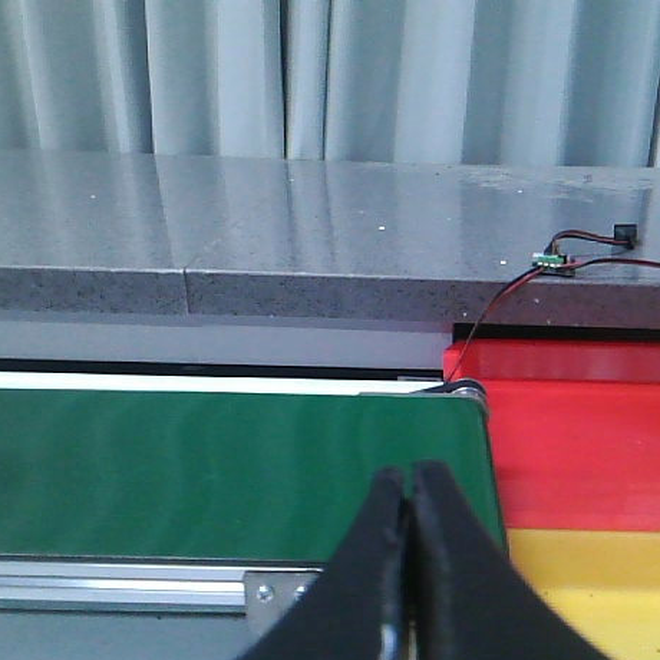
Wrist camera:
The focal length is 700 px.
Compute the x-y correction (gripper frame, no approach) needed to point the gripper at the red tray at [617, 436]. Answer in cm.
Right by 15.2 cm and down by 18.8 cm.

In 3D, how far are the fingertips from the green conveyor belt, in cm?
29.6 cm.

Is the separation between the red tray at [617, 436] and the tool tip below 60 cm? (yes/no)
Yes.

